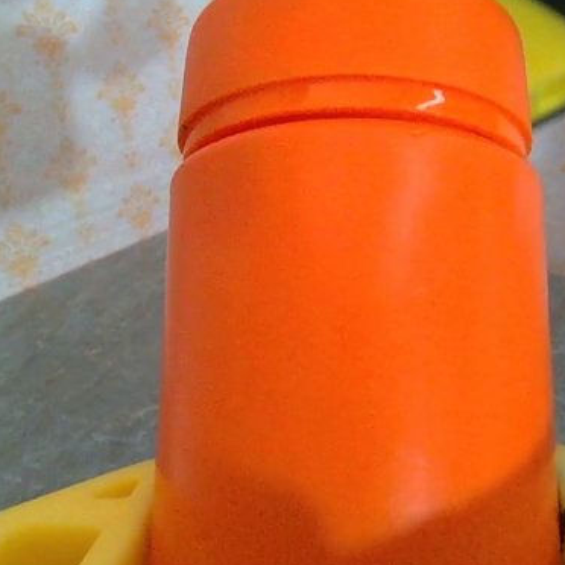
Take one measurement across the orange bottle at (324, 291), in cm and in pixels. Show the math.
Real size ~ 4.6 cm
Opposite edges: (167, 291), (546, 291)
Size in pixels = 546 - 167 = 379 px
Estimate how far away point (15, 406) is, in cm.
40.1
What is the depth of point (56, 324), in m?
0.499
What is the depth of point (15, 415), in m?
0.393
